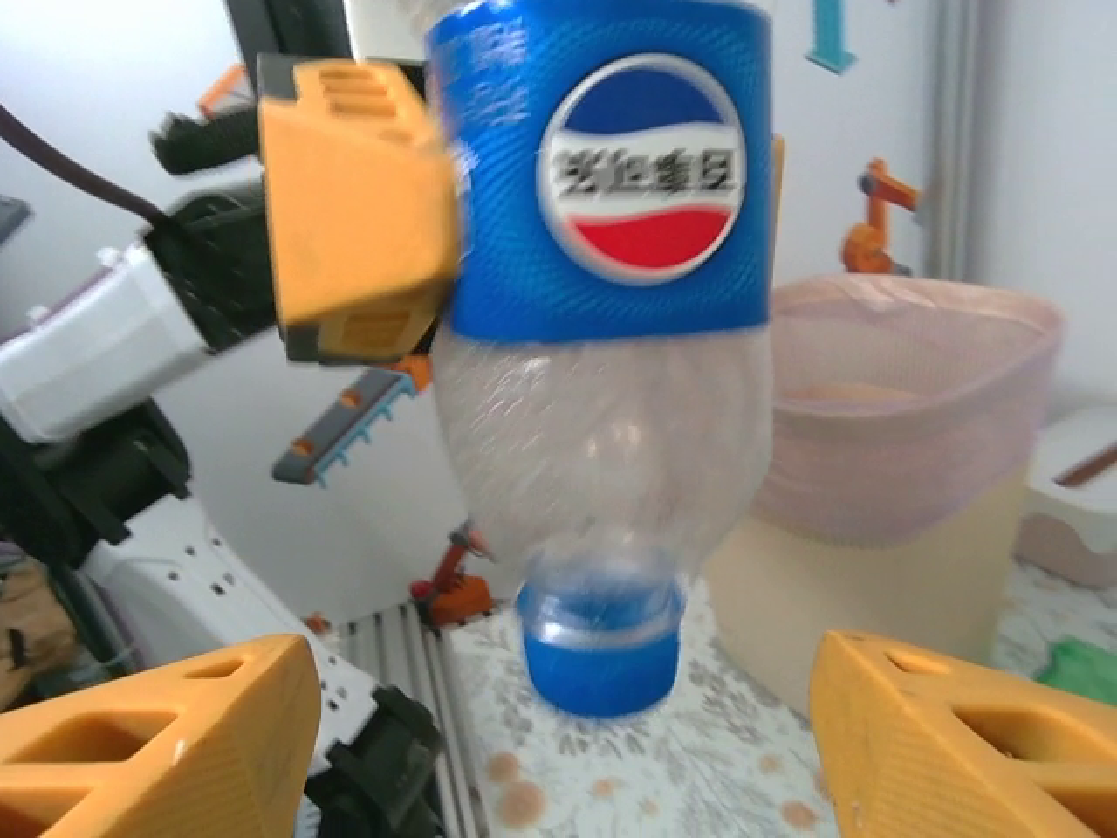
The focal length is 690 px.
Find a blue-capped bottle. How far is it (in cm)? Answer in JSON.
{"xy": [603, 362], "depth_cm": 8.9}
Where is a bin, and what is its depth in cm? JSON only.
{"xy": [878, 531], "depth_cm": 41.3}
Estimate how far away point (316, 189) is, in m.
0.102
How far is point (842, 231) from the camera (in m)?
0.812
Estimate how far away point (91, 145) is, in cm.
57.1
